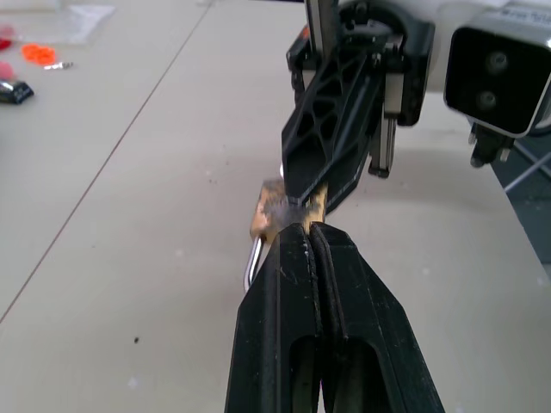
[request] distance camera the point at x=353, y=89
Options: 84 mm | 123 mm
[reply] 123 mm
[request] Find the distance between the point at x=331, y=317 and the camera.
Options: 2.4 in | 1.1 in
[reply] 2.4 in
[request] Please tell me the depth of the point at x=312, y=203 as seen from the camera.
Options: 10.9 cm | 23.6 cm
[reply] 10.9 cm
